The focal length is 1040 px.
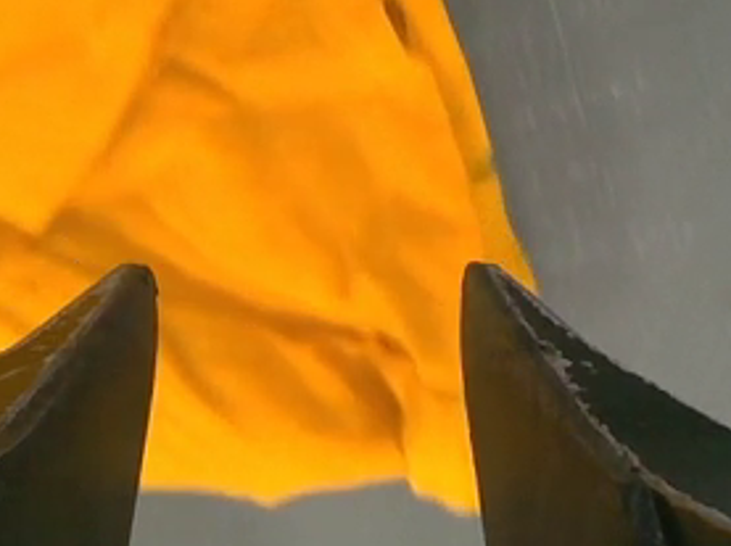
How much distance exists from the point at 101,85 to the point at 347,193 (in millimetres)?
60

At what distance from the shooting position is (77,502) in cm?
10.2

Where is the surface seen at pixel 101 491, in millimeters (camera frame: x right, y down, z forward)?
(-28, 23, 113)

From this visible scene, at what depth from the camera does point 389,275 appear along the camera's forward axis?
0.727ft

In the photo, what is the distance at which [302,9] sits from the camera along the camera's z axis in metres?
0.216

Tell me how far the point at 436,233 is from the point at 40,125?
0.305 ft

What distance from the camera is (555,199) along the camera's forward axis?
0.248 m

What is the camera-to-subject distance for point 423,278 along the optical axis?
0.220 metres

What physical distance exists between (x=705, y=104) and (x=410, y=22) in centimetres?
8.0

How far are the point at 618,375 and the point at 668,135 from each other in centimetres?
15.3

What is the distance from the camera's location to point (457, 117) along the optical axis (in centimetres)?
21.3

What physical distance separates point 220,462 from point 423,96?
9.5cm

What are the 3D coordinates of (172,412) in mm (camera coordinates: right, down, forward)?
(-44, 31, 238)

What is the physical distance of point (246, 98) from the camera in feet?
0.760

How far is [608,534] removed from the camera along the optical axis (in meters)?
0.078

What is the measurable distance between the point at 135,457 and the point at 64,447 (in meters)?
0.038

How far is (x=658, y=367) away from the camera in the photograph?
26.2cm

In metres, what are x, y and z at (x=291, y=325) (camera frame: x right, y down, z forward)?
(-0.016, 0.011, 0.232)
